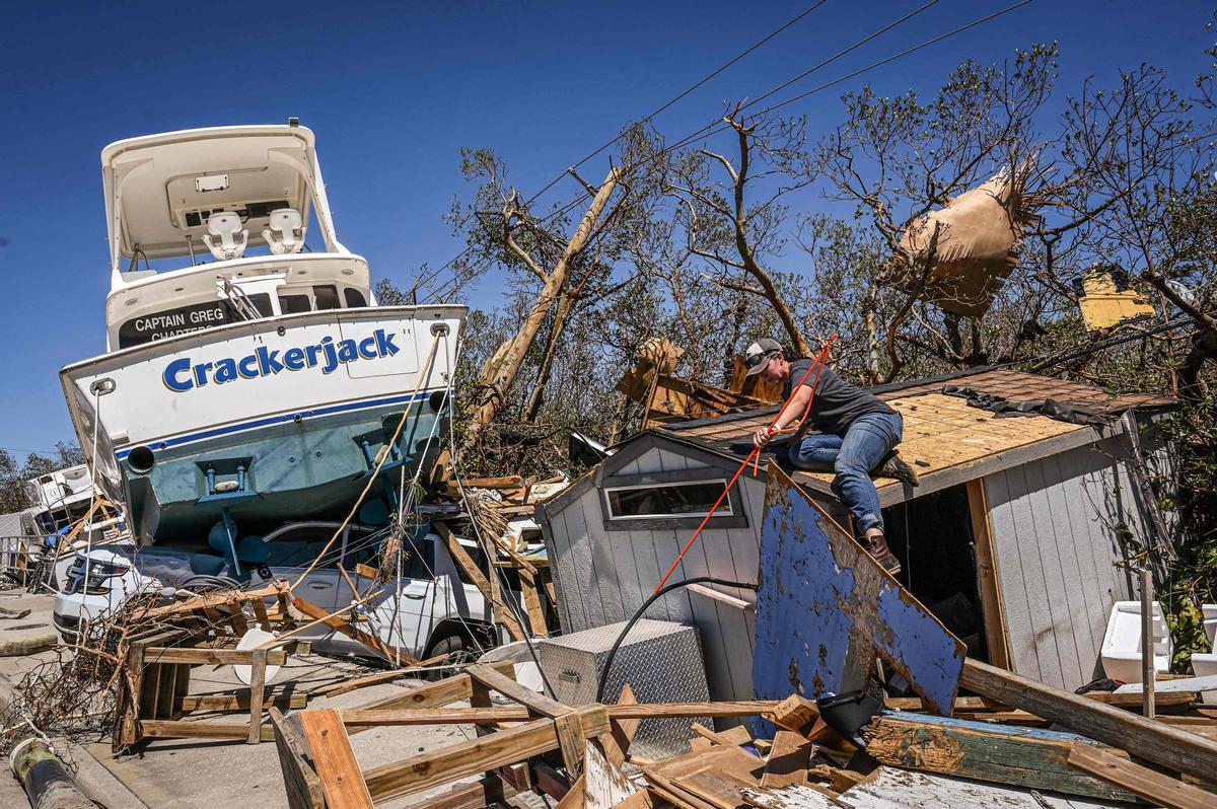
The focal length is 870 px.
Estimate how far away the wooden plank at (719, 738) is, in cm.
457.4
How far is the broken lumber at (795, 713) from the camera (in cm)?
406.6
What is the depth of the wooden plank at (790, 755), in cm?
396.5
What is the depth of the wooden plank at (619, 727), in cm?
396.9
